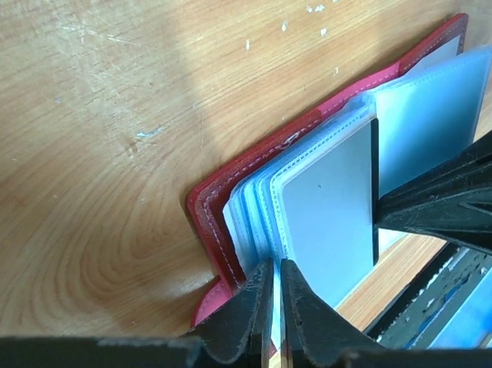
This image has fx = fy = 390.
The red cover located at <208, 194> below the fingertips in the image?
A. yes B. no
B

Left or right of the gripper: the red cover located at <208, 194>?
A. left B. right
A

